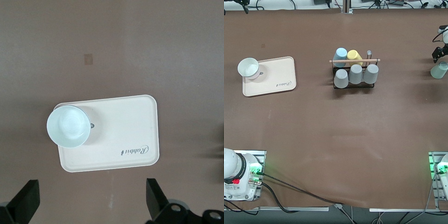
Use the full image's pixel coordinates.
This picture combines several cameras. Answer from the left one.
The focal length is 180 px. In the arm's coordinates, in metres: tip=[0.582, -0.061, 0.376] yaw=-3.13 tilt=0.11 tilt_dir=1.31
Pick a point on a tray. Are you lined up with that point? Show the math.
Tray: at (127, 131)
Going straight down, the gripper lands at: (105, 109)
Error right in the image ~ 0.064 m
Error up in the image ~ -0.067 m
Image right, in the arm's axes = (cos(yaw), sin(yaw)) = (cos(-3.13), sin(-3.13)) = (-1.000, -0.012)
Image up, in the arm's axes = (-sin(yaw), cos(yaw)) = (0.012, -1.000)
Move = error right * image right + error up * image up = 0.064 * (-1.000, -0.012) + (-0.067) * (0.012, -1.000) = (-0.065, 0.066) m
Goal = tip + move = (0.582, -0.061) + (-0.065, 0.066) = (0.517, 0.005) m
Distance to move = sqrt((-0.065)**2 + 0.066**2) = 0.093 m
Lined up (within 0.02 m)? 0.093 >= 0.02, so no
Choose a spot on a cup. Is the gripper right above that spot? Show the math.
Cup: at (68, 127)
Going straight down, the gripper lands at: (105, 109)
Error right in the image ~ -0.108 m
Error up in the image ~ -0.047 m
Image right, in the arm's axes = (cos(yaw), sin(yaw)) = (cos(-3.13), sin(-3.13)) = (-1.000, -0.012)
Image up, in the arm's axes = (-sin(yaw), cos(yaw)) = (0.012, -1.000)
Move = error right * image right + error up * image up = -0.108 * (-1.000, -0.012) + (-0.047) * (0.012, -1.000) = (0.107, 0.048) m
Goal = tip + move = (0.582, -0.061) + (0.107, 0.048) = (0.689, -0.013) m
Distance to move = sqrt(0.107**2 + 0.048**2) = 0.117 m
Lined up (within 0.02 m)? 0.117 >= 0.02, so no
